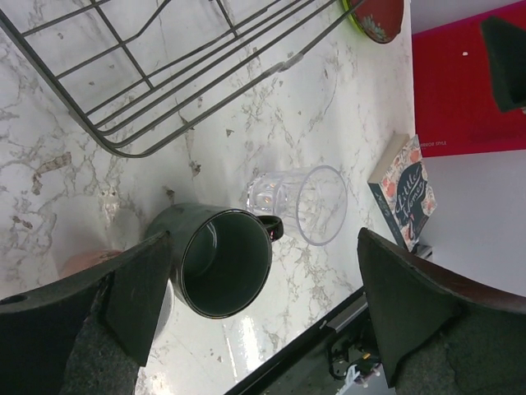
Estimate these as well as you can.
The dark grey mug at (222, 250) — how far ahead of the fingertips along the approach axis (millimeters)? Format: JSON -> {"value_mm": 93}
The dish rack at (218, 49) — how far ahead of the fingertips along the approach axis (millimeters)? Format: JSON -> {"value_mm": 254}
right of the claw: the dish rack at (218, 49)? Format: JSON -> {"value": false}
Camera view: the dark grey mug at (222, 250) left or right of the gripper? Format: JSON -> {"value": "left"}
